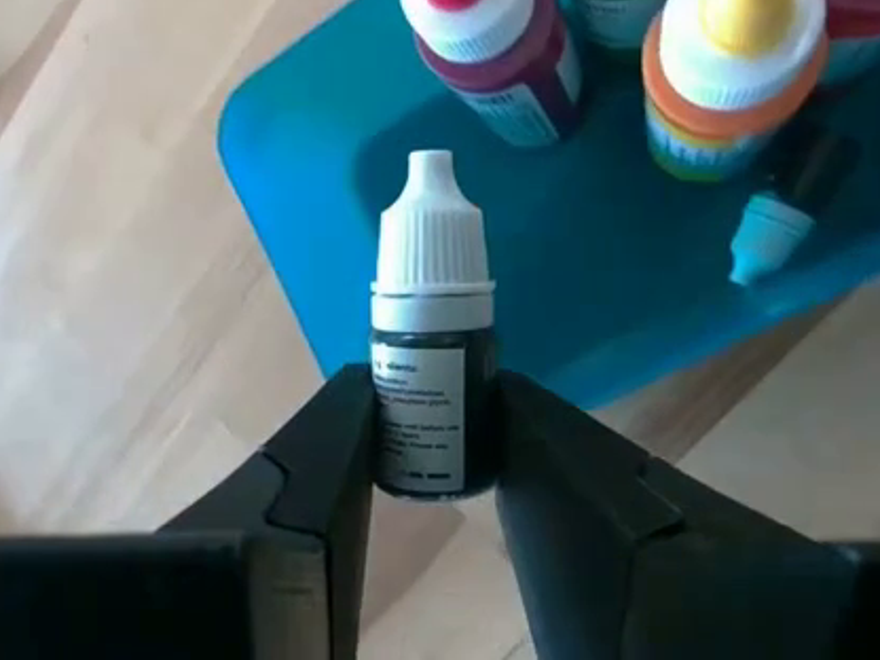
Is the teal-blue tub near 333,151 beyond where the jaws end up after a 13 centimetres advance along their pointing direction? Write 1 for yes and 0 for no.
0
Check whether the end effector's approach axis comes within 2.3 centimetres of the teal-blue tub near 333,151. Write 1 for yes and 0 for no.
0
Straight-line distance, gripper fingertips to the dark food coloring bottle near 432,356?
The straight-line distance between the gripper tips and the dark food coloring bottle near 432,356 is 2.0 centimetres.
